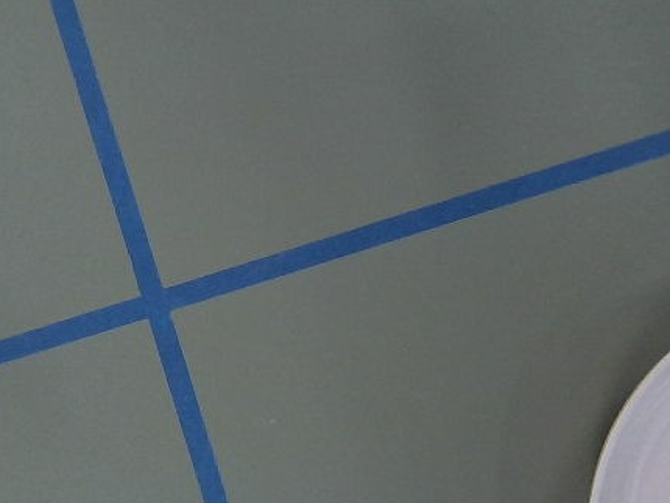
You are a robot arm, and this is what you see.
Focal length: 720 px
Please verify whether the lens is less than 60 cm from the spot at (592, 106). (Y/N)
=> Y
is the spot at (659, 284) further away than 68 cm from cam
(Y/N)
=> N
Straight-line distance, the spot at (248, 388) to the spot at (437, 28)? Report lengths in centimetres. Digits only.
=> 18.0
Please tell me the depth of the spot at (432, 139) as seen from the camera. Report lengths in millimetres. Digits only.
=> 325
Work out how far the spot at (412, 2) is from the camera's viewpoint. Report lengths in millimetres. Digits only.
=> 328
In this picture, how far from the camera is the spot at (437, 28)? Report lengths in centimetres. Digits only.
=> 32.8
